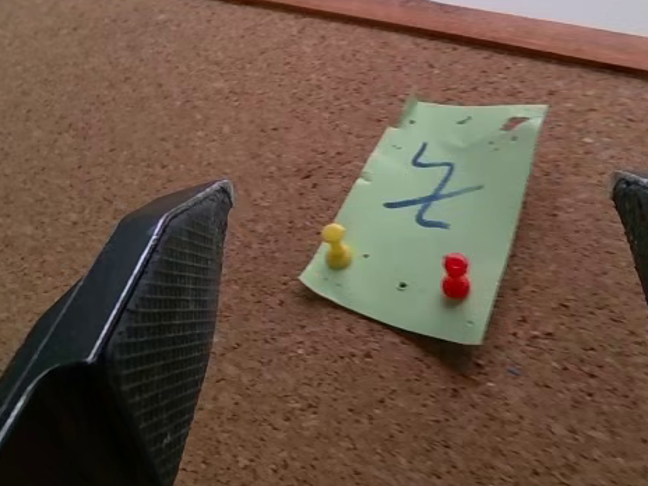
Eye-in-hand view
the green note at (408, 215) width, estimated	2 in
